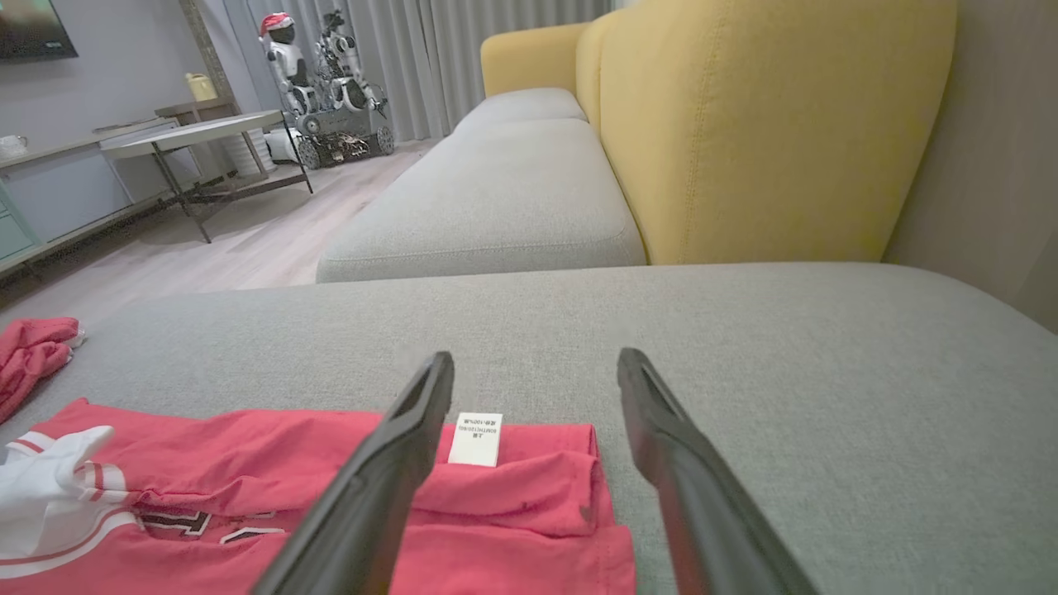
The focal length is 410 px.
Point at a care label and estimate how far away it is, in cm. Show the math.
Pixel: (475, 443)
Endpoints: (472, 464), (477, 413)
Size in the image = sqrt((477 - 472)**2 + (464 - 413)**2) = 51 px
Real size ~ 3.0 cm
Distance = focal length * real size / size in the image = 410 * 3.0 / 51 = 24.1 cm
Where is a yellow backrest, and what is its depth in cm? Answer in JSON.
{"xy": [769, 96], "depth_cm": 44.6}
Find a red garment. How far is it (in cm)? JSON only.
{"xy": [512, 531], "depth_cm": 19.8}
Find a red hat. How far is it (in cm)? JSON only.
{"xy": [277, 21], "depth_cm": 292.6}
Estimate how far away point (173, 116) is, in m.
2.356
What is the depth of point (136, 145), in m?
1.630
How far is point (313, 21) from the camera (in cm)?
314.9
